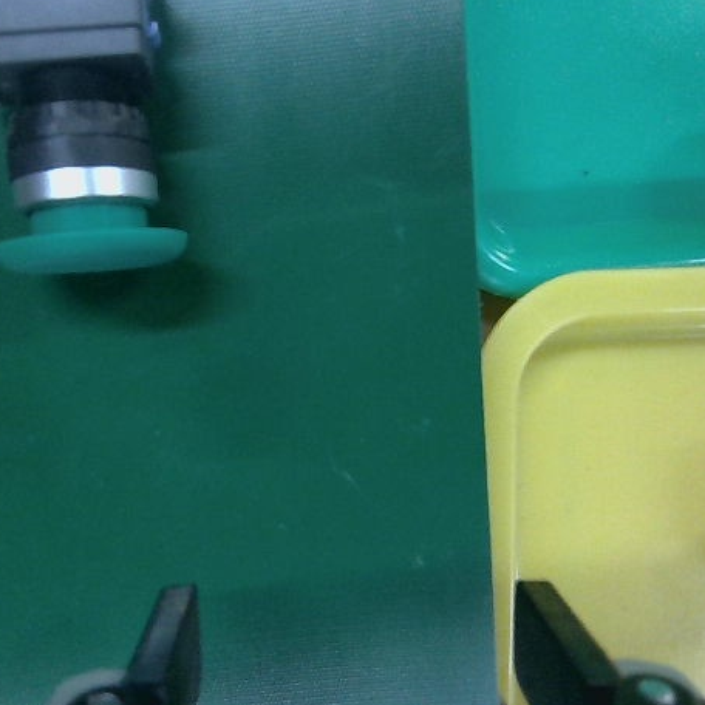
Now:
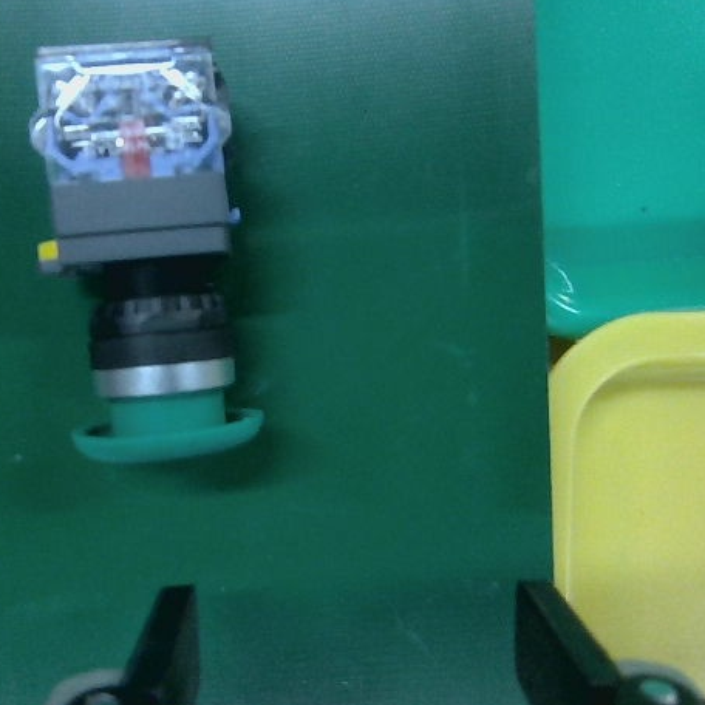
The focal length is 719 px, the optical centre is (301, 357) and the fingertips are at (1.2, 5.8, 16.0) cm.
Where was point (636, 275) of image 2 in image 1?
[577, 236]
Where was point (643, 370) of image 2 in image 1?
[585, 328]
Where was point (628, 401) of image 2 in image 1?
[569, 360]
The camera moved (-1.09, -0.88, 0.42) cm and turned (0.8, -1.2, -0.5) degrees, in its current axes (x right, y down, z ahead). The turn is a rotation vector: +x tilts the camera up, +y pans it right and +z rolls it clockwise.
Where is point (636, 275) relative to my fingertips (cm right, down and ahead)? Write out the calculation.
In image 1: (577, 236)
Lens distortion: small
Corrected for the turn = (577, 236) rotated by (-0.8, 1.2, 0.5) degrees = (595, 248)
Parallax in x = 595 - 636 = -41 px
Pixels from centre = 595 - 301 = 294 px
Depth = (focal length * move right - pixels from centre * move ahead) / parallax = (719 * (-1.09) - 294 * 0.42) / (-41) = (-783.71 - 123.48) / (-41) = -907.19 / (-41) = 22.1 cm
Right of the camera = (x - centre x) * depth / focal length = (636 - 301) * 22.1 / 719 = 10.3 cm
Down from the camera = (y - centre y) * depth / focal length = (275 - 357) * 22.1 / 719 = -2.5 cm
From the fingertips = (right, down, depth) - fingertips = (10.3, -2.5, 22.1) - (1.2, 5.8, 16.0) = (9.1, -8.3, 6.1) cm
Is that point where the fingertips would close? no
